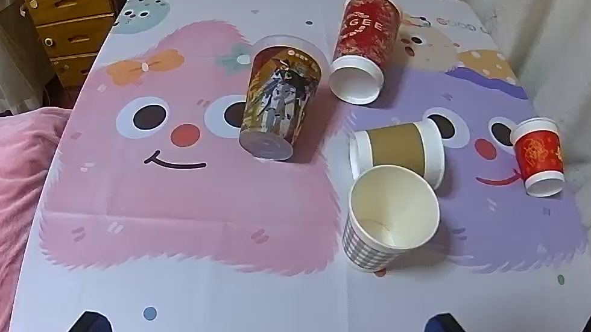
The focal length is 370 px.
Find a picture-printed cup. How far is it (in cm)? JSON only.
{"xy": [277, 102], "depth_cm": 35.5}
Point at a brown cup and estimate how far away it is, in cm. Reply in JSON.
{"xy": [401, 150], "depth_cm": 33.7}
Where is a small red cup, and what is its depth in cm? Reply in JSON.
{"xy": [538, 156], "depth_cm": 35.1}
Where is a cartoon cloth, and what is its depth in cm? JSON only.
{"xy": [184, 291], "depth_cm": 32.5}
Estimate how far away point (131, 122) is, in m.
0.427
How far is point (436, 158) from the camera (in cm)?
32.9
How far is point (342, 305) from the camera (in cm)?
32.1
